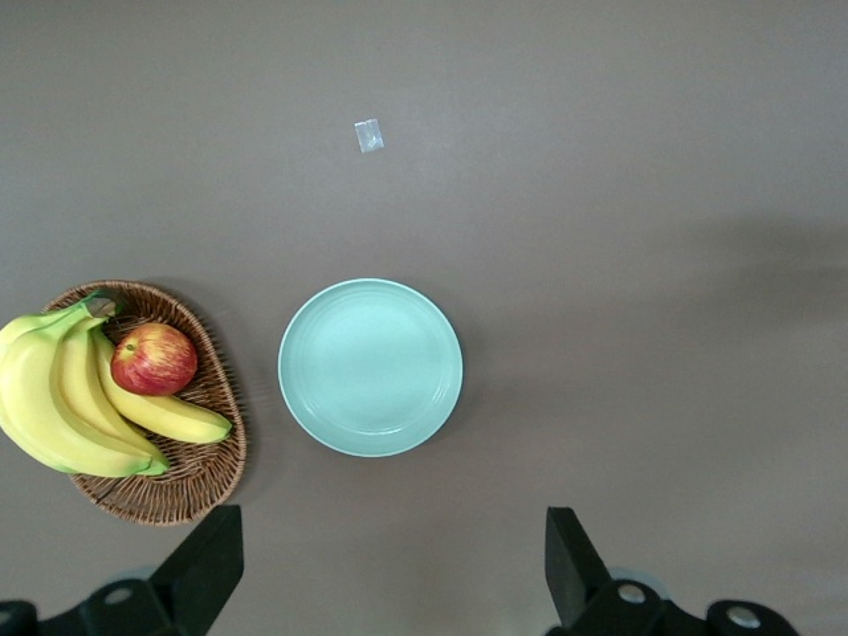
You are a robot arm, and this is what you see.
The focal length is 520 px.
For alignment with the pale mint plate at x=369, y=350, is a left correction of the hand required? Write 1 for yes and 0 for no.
1
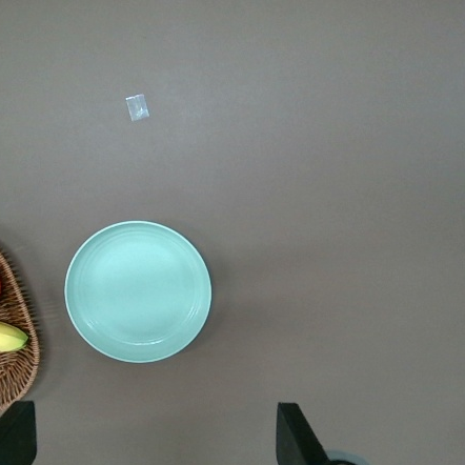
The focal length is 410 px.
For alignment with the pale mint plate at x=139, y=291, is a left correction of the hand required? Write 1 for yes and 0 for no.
1
